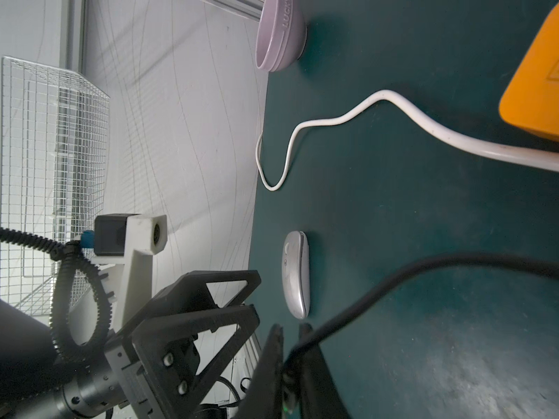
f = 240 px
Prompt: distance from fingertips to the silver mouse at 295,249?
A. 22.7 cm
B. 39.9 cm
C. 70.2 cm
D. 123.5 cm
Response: A

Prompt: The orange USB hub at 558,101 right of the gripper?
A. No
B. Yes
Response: B

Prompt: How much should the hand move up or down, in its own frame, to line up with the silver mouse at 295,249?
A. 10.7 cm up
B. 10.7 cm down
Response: B

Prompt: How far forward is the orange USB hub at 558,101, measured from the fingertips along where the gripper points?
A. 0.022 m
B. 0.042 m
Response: B

